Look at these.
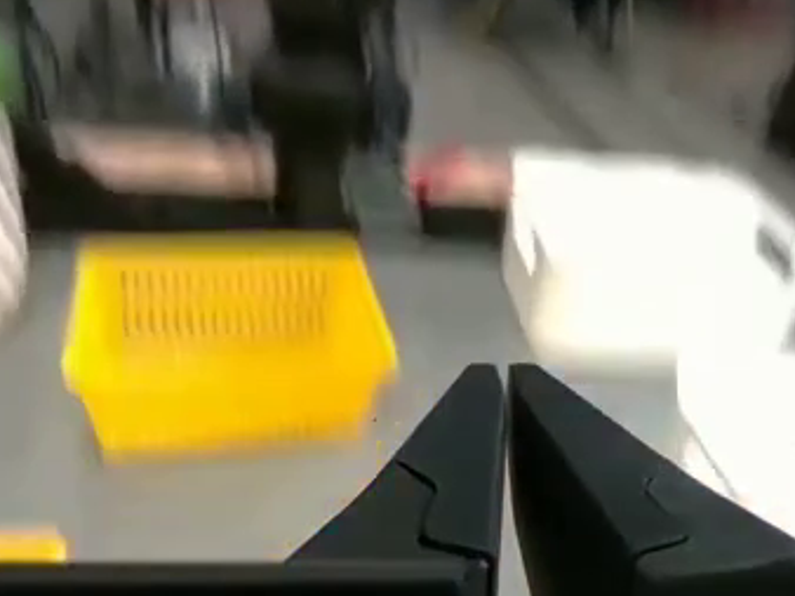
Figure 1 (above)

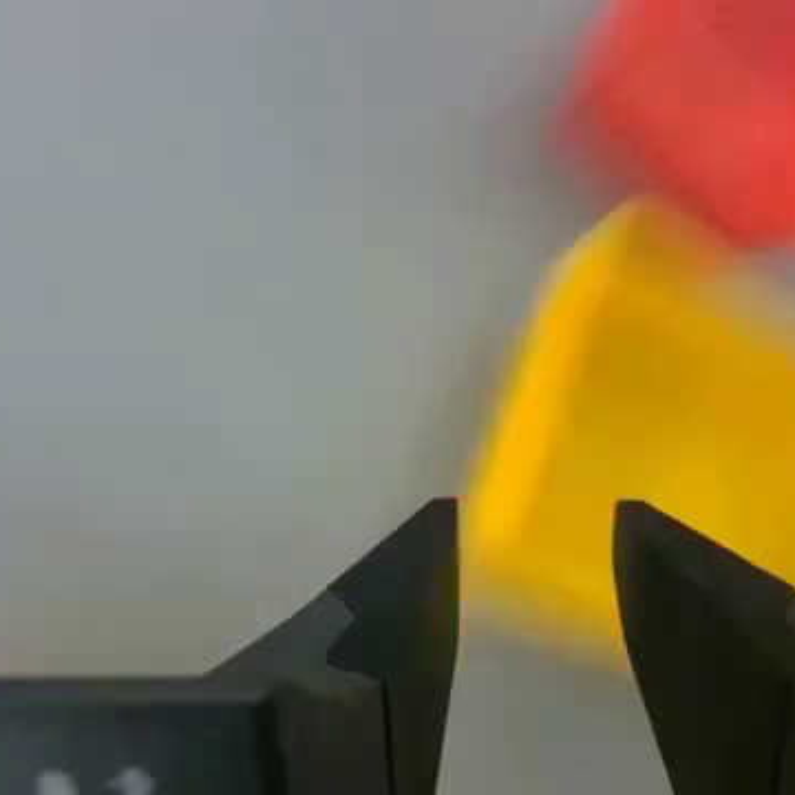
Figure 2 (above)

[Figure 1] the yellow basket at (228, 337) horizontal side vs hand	left
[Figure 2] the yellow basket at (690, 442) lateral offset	right 72 millimeters
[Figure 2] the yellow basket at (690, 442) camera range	274 millimeters
